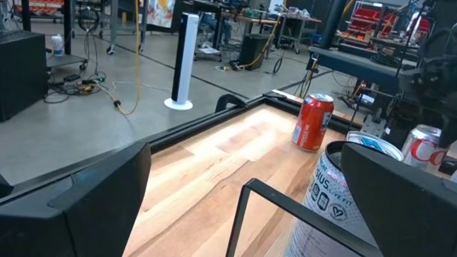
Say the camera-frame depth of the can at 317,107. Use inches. 22.9 in.
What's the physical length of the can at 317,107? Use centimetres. About 13.0 cm, I think.
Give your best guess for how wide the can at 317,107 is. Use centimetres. Best guess: 6.4 cm.
